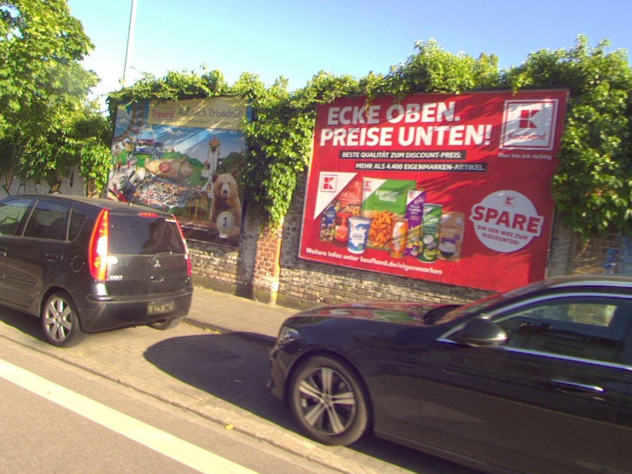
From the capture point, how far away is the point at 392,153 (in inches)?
292

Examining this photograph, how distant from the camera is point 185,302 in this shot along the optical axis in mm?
5876

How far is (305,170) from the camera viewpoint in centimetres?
807

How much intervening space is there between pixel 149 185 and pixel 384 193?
4.89 m

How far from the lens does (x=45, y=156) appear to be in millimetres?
11012

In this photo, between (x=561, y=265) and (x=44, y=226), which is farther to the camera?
(x=561, y=265)

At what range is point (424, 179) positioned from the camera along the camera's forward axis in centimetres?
721

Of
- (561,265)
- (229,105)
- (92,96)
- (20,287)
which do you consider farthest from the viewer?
(92,96)

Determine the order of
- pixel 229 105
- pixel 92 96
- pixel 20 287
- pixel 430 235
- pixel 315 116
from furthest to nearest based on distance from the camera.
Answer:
pixel 92 96 → pixel 229 105 → pixel 315 116 → pixel 430 235 → pixel 20 287

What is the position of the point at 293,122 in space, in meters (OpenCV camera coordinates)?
(-0.38, -1.76, 7.96)

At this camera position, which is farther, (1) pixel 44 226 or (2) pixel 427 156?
(2) pixel 427 156

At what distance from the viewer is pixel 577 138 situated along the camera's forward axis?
6.14 m

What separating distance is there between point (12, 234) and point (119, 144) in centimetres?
468

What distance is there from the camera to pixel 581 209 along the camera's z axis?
20.1ft

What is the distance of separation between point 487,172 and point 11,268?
5.96 metres

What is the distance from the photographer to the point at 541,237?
6.50 meters

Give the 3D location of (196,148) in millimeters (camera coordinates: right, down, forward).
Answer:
(-2254, -1596, 9203)

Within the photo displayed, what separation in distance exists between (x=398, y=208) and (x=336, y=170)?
1171 millimetres

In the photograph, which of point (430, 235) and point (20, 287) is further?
point (430, 235)

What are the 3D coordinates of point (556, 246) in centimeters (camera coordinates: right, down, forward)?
(301, 11, 646)

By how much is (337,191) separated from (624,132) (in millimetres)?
3772

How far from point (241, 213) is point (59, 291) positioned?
12.5 feet

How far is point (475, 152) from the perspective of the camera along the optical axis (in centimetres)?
690
